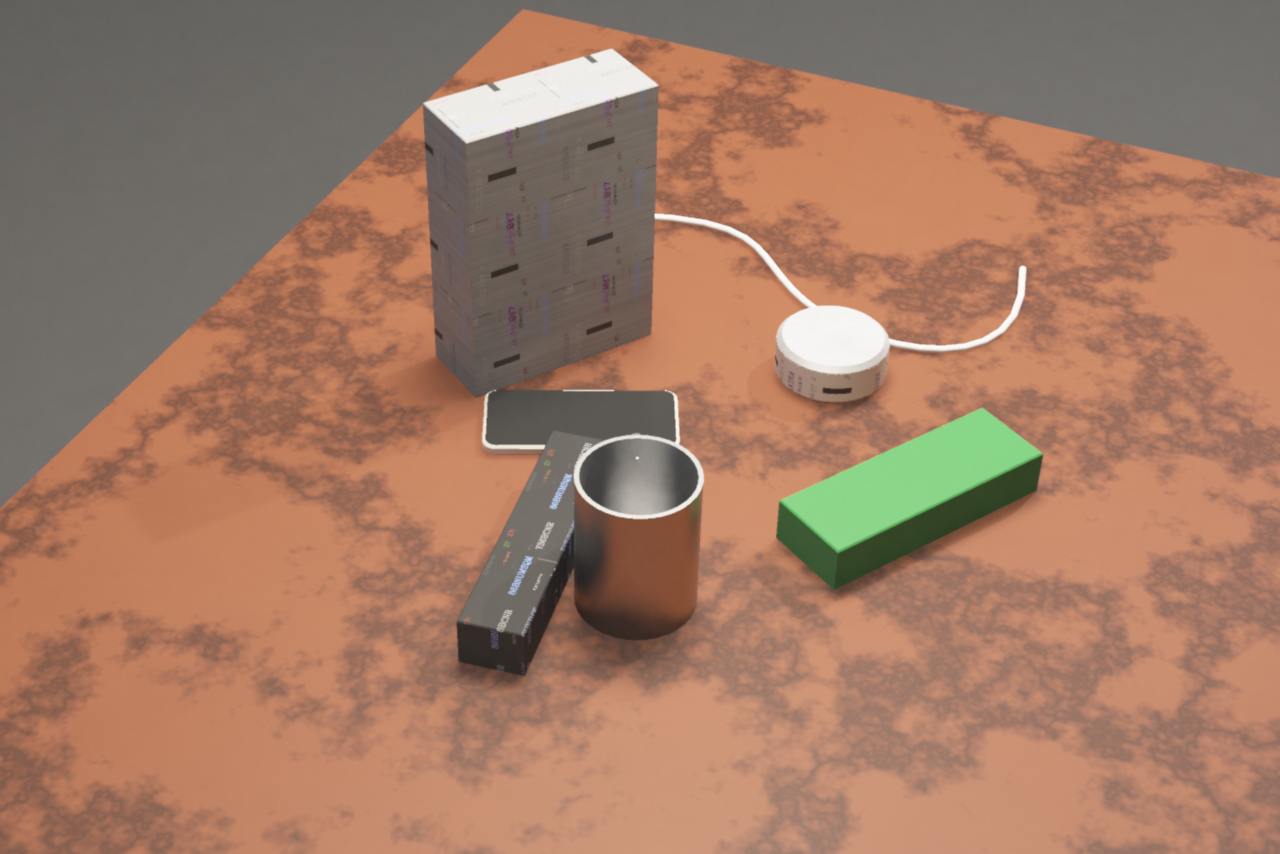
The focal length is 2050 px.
> From where this photo was taken, how far away is the mug near (637, 553)? Answer in a sentence.
The camera sees the mug near (637, 553) at a depth of 1.28 m.
> please estimate depth for the box near (525, 565)
Answer in a sentence.
The box near (525, 565) has a depth from the camera of 1.33 m.
> Estimate the camera's range to point (615, 343). Answer in a sentence.
The distance between the lens and point (615, 343) is 1.58 m.
> How far would I have to move to get from the box near (525, 565) to the can near (831, 354) in a straight line? Answer in a sentence.
The real-world distance between the box near (525, 565) and the can near (831, 354) is approximately 0.32 m.
> Estimate the camera's range to the can near (831, 354). Answer in a sentence.
The can near (831, 354) appears at a camera distance of 1.52 m.
> the depth at point (494, 836)? Answer in a sentence.
In this image, the depth of point (494, 836) is roughly 1.20 m.
> How far away from the viewer does point (177, 139) sit? Answer in a sentence.
Point (177, 139) lies at roughly 3.14 m from the camera.
> how far away is point (1059, 486) from the camera in this shot
Answer in a sentence.
The z-distance from the camera to point (1059, 486) is 1.46 m.
